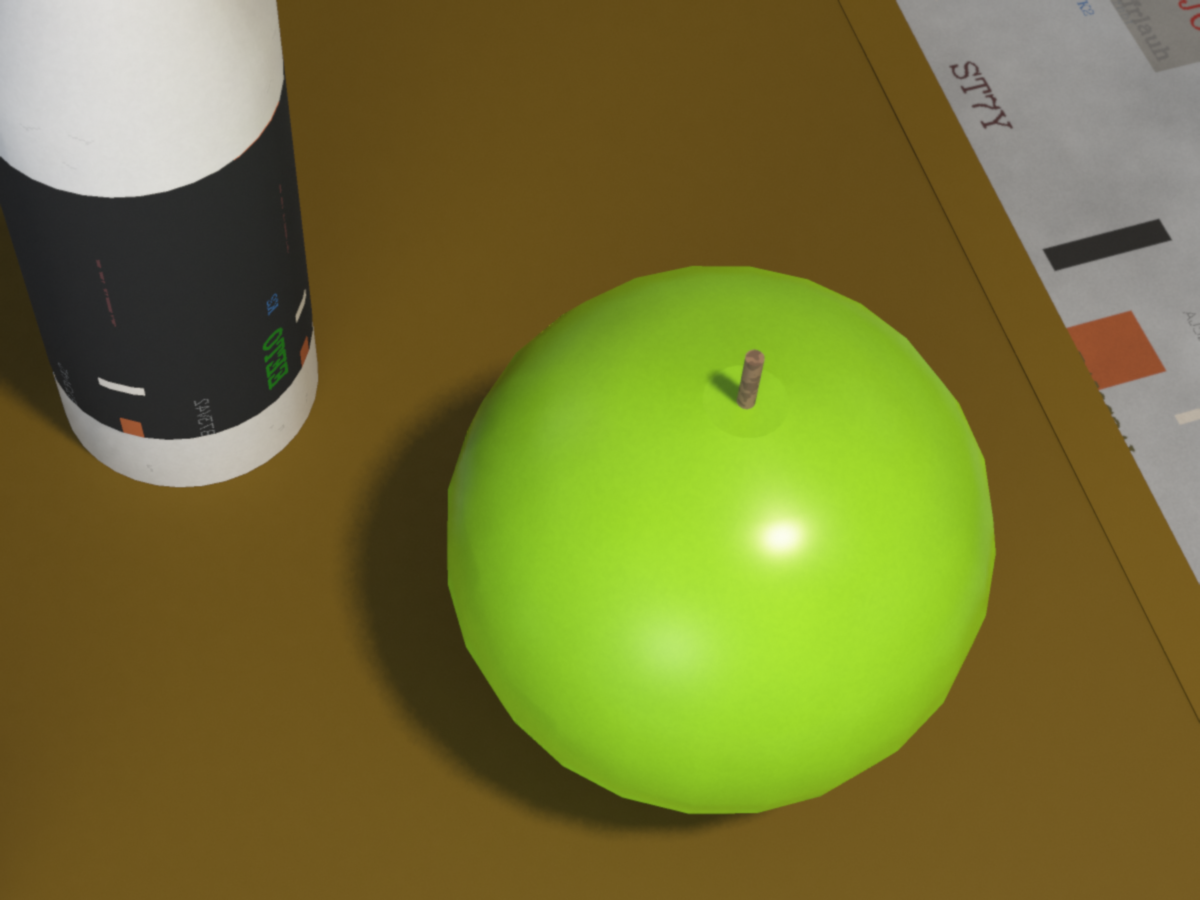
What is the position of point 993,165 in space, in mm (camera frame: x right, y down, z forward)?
(128, -92, 673)

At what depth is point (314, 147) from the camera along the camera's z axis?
1.267 feet

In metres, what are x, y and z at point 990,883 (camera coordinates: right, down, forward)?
(0.060, 0.066, 0.317)

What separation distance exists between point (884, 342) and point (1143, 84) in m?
0.445

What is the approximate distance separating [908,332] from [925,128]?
0.157 ft

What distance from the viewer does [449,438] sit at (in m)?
0.354

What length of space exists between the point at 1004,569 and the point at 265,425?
4.92 inches

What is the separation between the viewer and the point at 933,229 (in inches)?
15.10

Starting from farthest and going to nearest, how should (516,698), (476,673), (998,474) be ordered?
(998,474) → (476,673) → (516,698)

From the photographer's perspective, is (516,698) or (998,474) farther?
(998,474)

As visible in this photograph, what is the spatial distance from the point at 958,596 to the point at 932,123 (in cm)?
14.2

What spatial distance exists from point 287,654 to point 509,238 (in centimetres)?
9.1

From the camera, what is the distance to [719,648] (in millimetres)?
267

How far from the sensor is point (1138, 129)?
0.685m

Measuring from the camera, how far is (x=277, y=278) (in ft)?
1.036

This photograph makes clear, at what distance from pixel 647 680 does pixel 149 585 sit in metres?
0.103

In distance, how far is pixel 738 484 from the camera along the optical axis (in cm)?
26.8

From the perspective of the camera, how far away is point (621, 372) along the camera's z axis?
10.93 inches

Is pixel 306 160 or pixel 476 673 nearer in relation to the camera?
pixel 476 673

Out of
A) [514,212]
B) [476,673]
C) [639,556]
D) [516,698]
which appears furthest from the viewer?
[514,212]

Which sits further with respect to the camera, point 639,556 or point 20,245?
point 20,245

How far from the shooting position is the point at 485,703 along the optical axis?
0.329m

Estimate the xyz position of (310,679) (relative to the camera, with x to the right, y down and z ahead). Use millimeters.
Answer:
(-46, 36, 329)
